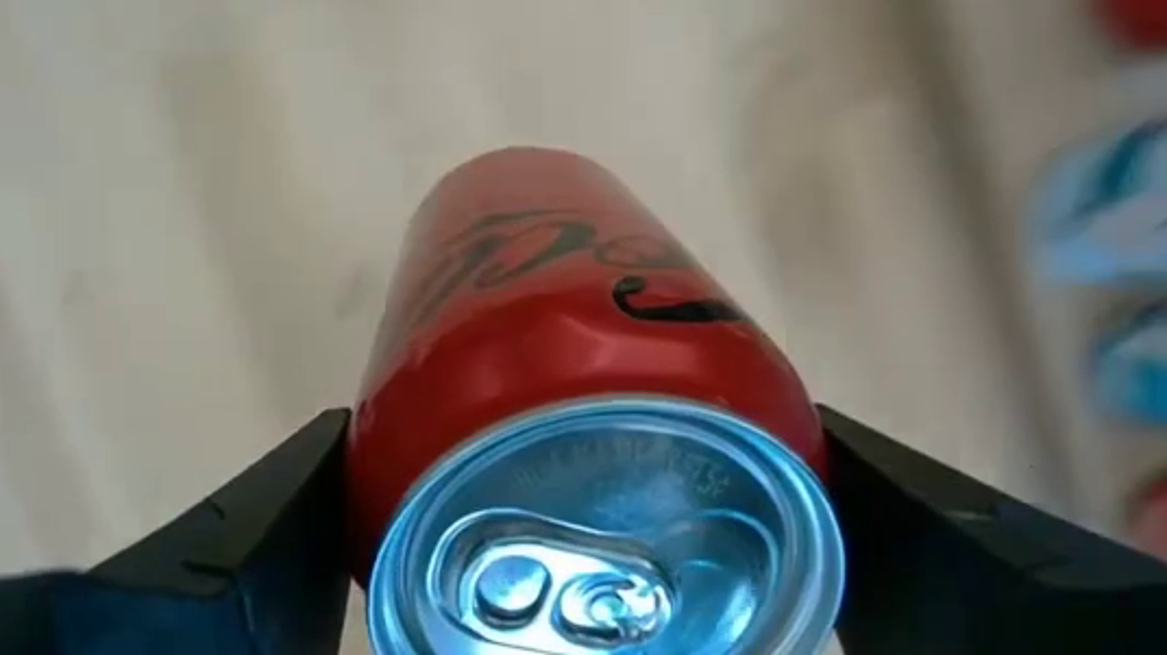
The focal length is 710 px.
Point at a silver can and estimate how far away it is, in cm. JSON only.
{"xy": [610, 569], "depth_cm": 7.7}
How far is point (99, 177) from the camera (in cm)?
30.8
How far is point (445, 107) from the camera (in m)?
0.314
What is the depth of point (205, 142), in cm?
30.9
